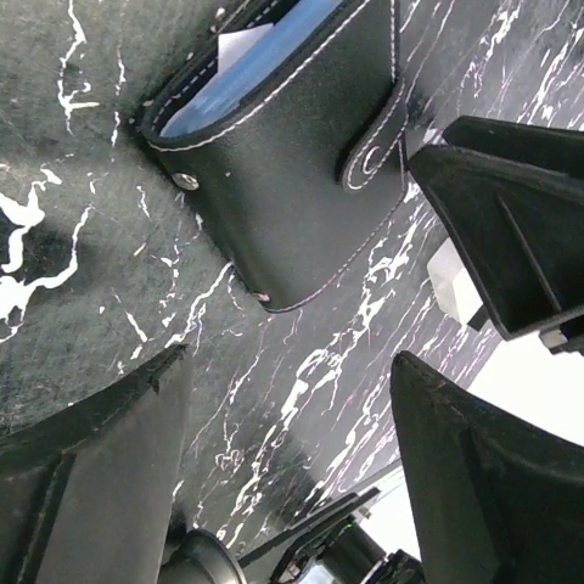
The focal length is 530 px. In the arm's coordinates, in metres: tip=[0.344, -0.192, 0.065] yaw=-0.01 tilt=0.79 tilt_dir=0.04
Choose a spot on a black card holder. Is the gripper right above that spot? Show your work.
Black card holder: at (286, 170)
Where the gripper would land: (178, 266)
Offset right in the picture ≈ 0.028 m
Offset up in the picture ≈ 0.035 m
Picture right, in the arm's axes = (cos(yaw), sin(yaw)) = (cos(-0.01), sin(-0.01)) = (1.000, -0.010)
Picture up, in the arm's axes = (-sin(yaw), cos(yaw)) = (0.010, 1.000)
Move = offset right × picture right + offset up × picture up = 0.028 × (1.000, -0.010) + 0.035 × (0.010, 1.000) = (0.028, 0.035) m
Goal = tip + move = (0.344, -0.192) + (0.028, 0.035) = (0.372, -0.157) m
Distance to move = √(0.028² + 0.035²) = 0.045 m
Lined up (within 0.02 m)? 0.045 ≥ 0.02, so no
